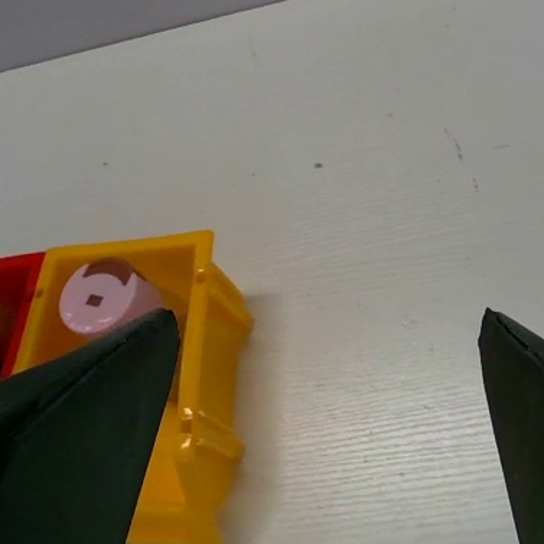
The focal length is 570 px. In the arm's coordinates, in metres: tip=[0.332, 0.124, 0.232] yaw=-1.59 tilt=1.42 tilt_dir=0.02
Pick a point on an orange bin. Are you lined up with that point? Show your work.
Orange bin: pixel (198, 448)
Going straight down, the gripper lands at: (431, 471)
Offset right in the picture: about -0.116 m
Offset up in the picture: about 0.004 m
Picture right, in the arm's axes = (cos(yaw), sin(yaw)) = (cos(-1.59), sin(-1.59)) = (-0.019, -1.000)
Picture up, in the arm's axes = (-sin(yaw), cos(yaw)) = (1.000, -0.019)
Move = offset right * picture right + offset up * picture up = -0.116 * (-0.019, -1.000) + 0.004 * (1.000, -0.019) = (0.006, 0.116) m
Target = tip + move = (0.332, 0.124) + (0.006, 0.116) = (0.338, 0.240) m
Length of the move = sqrt(0.006^2 + 0.116^2) = 0.116 m
Lined up (within 0.02 m)? 0.116 >= 0.02, so no
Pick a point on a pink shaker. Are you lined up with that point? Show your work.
Pink shaker: pixel (106, 293)
Going straight down, the gripper lands at: (431, 471)
Offset right in the picture: about -0.160 m
Offset up in the picture: about 0.078 m
Picture right, in the arm's axes = (cos(yaw), sin(yaw)) = (cos(-1.59), sin(-1.59)) = (-0.019, -1.000)
Picture up, in the arm's axes = (-sin(yaw), cos(yaw)) = (1.000, -0.019)
Move = offset right * picture right + offset up * picture up = -0.160 * (-0.019, -1.000) + 0.078 * (1.000, -0.019) = (0.081, 0.159) m
Target = tip + move = (0.332, 0.124) + (0.081, 0.159) = (0.413, 0.283) m
Length of the move = sqrt(0.081^2 + 0.159^2) = 0.178 m
Lined up (within 0.02 m)? 0.178 >= 0.02, so no
